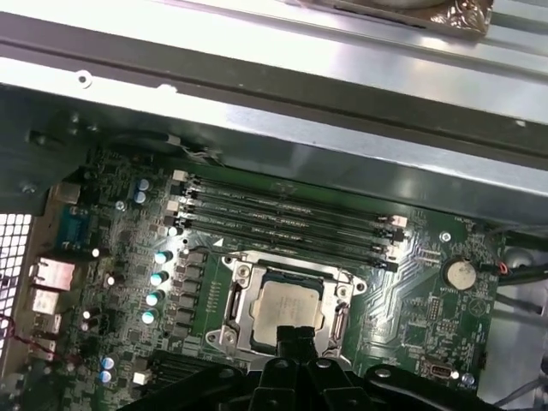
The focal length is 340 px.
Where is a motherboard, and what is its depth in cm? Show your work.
Position in the image: (197, 257)
Edge pixels: (70, 276), (485, 340)
Apparent size = √((485 - 70)² + (340 - 276)²) = 420 px
Real size ≈ 28.3 cm
Distance = focal length × real size / apparent size = 340 × 28.3 / 420 = 22.9 cm
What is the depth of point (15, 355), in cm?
20.8
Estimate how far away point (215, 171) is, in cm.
23.8
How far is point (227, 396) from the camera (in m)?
0.104
